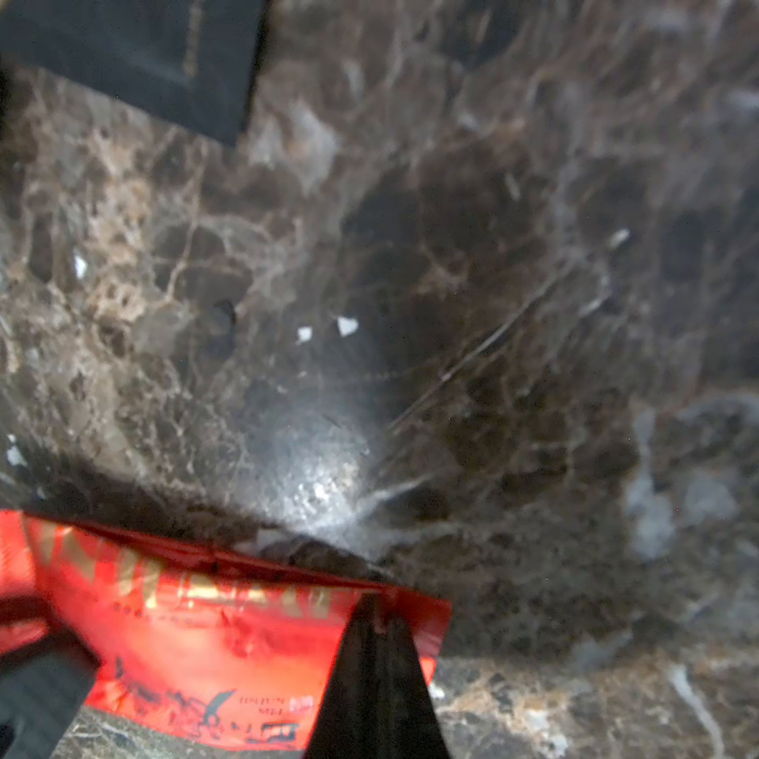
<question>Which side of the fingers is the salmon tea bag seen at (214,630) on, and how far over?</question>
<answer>From here, 3.6 cm left.</answer>
